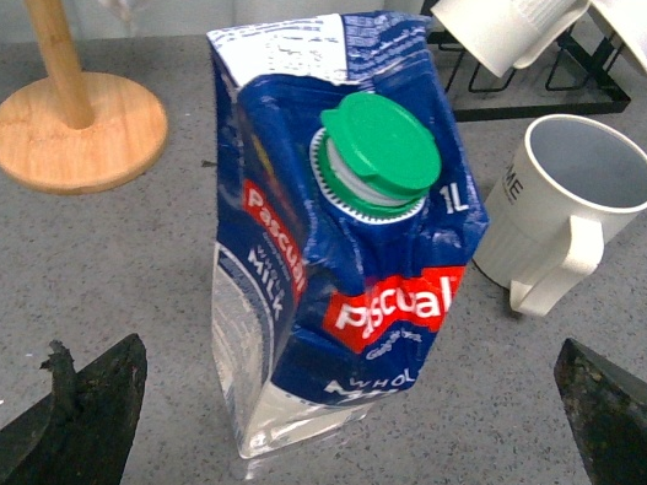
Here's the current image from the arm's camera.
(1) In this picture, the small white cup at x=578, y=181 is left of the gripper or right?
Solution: right
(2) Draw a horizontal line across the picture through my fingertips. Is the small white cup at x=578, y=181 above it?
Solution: yes
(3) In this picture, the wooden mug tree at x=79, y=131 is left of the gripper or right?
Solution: left
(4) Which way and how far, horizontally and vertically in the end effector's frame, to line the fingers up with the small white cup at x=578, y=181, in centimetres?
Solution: right 18.1, down 5.0
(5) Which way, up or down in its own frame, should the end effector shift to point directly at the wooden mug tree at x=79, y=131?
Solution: down
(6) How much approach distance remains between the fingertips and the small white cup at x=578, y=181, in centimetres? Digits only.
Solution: 23.8
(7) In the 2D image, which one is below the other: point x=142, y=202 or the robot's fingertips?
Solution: the robot's fingertips
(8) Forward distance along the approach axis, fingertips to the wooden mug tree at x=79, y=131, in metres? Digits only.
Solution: 0.288
